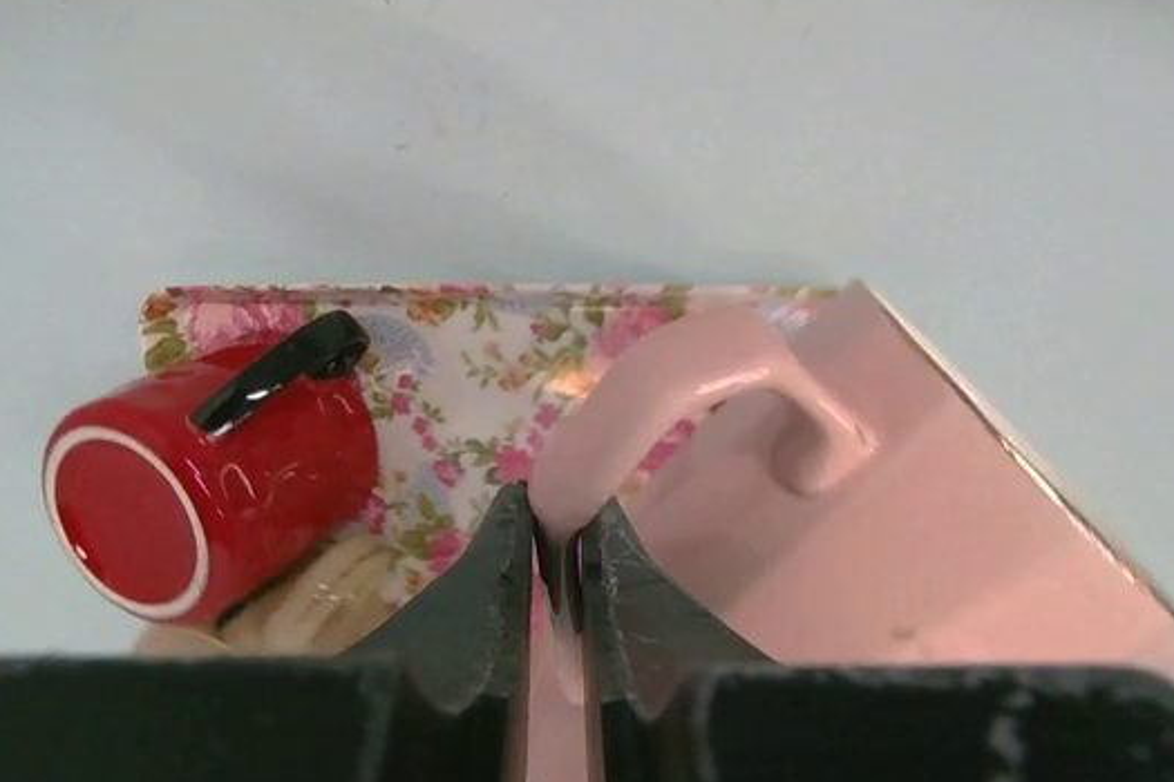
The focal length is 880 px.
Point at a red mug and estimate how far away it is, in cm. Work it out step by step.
Location: (211, 477)
Opposite edges: (70, 550), (366, 411)
Apparent span = sqrt((366 - 70)^2 + (550 - 411)^2) = 327 px
Physical span ≈ 11.1 cm
Distance = focal length * physical span / apparent span = 880 * 11.1 / 327 = 29.9 cm
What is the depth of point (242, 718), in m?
0.04
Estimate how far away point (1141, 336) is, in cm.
24.7
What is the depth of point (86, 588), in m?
0.44
